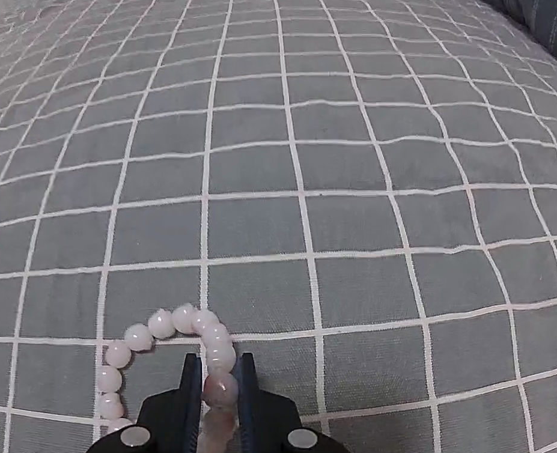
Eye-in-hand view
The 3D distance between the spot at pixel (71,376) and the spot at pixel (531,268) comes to 9.5 in.
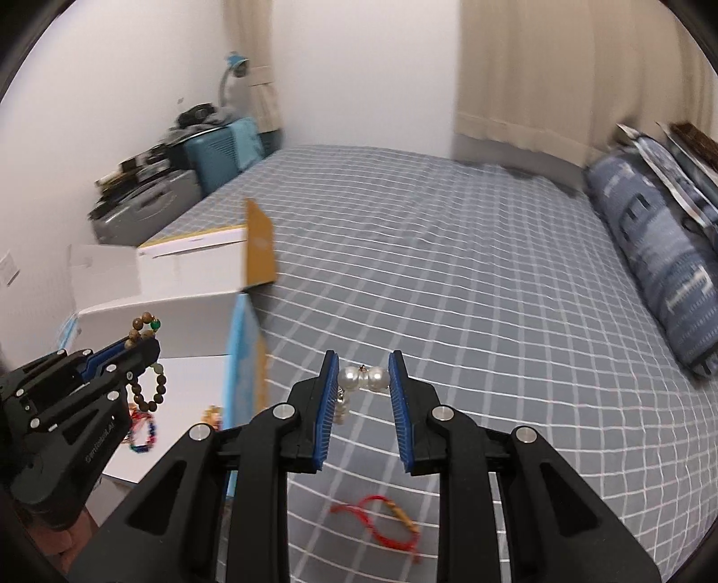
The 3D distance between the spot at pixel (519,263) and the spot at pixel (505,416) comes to 15.8 in.
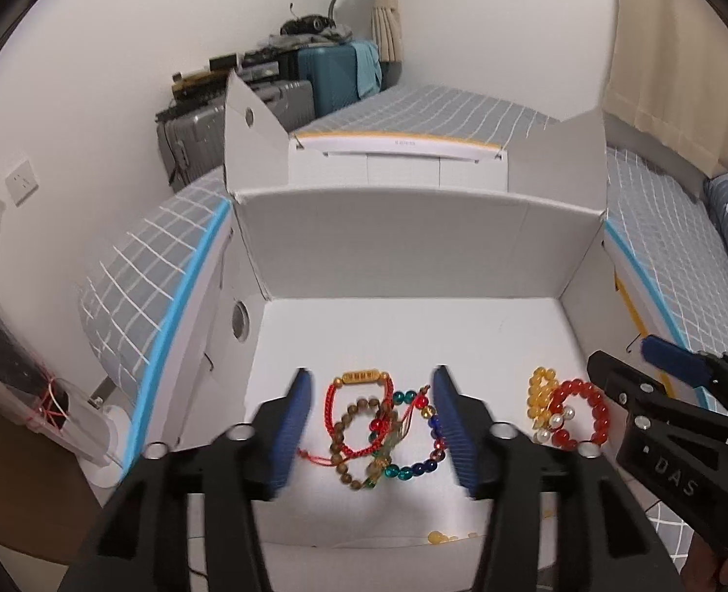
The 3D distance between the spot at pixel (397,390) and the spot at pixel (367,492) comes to 3.4 in.
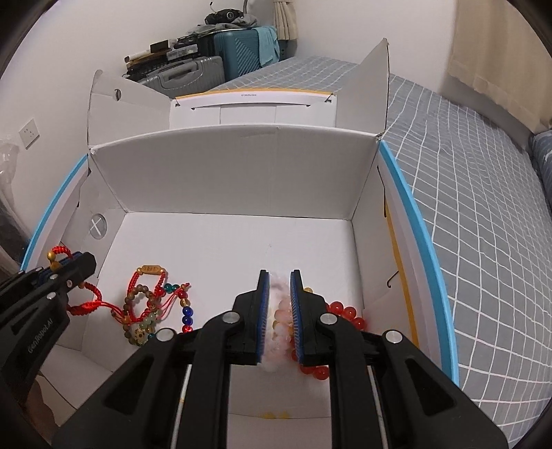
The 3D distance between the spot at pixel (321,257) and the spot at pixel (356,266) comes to 1.6 in.
